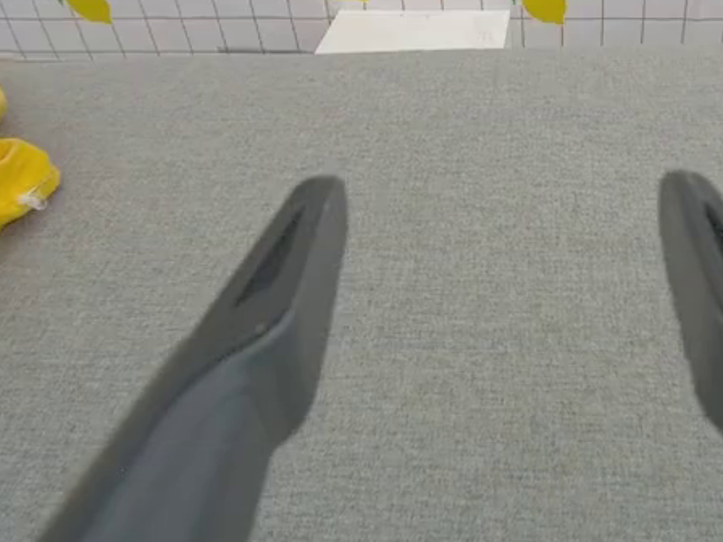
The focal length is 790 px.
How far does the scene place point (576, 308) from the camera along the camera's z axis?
0.277m

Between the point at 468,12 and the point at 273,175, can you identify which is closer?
the point at 273,175

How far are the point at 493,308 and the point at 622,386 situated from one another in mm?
54

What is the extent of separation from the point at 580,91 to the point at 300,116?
143mm

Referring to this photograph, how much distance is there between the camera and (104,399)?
28.8 cm

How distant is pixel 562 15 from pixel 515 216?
2.276 ft

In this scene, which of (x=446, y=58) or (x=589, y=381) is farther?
(x=446, y=58)

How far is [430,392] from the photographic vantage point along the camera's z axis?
264mm

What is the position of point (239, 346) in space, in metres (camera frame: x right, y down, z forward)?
(-0.012, 0.007, 0.085)

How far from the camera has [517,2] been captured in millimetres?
920

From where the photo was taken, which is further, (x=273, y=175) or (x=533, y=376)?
(x=273, y=175)

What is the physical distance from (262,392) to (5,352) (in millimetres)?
257

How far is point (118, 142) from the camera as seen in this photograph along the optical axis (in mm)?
410

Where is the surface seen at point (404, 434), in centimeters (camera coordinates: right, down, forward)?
(1.4, 5.0, 25.6)

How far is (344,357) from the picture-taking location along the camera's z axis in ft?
0.921

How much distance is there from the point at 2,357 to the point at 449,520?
17.5cm

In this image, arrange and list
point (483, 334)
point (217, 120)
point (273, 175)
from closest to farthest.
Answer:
point (483, 334)
point (273, 175)
point (217, 120)

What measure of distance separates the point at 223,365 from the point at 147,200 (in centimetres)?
29.8

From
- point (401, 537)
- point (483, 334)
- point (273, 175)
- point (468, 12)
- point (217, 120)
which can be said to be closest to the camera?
point (401, 537)

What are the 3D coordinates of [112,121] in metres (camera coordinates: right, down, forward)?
(-0.130, -0.080, 0.428)

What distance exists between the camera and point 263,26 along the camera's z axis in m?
1.025

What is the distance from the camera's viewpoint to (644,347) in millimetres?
261

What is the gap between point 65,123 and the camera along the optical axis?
0.436 metres
